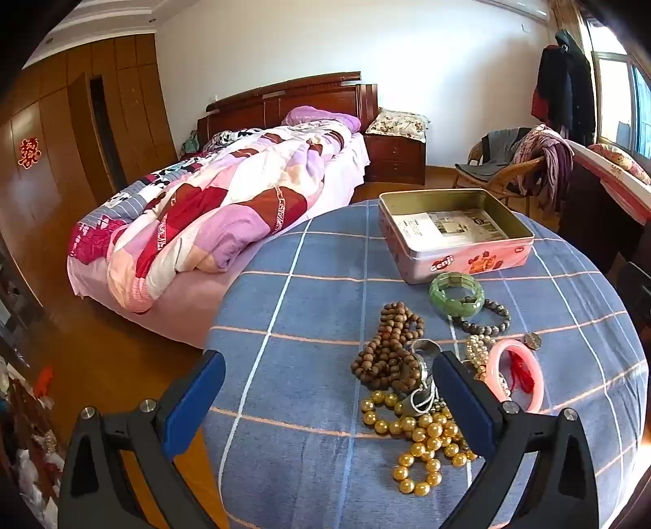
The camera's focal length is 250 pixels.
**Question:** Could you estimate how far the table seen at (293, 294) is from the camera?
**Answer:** approximately 0.28 meters

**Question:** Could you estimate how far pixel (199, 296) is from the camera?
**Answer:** approximately 0.61 meters

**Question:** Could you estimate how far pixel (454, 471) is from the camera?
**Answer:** approximately 0.12 meters

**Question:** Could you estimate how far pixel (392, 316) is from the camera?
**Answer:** approximately 0.22 meters

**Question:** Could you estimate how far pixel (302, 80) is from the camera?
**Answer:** approximately 1.84 meters

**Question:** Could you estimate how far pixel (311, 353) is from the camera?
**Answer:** approximately 0.22 meters

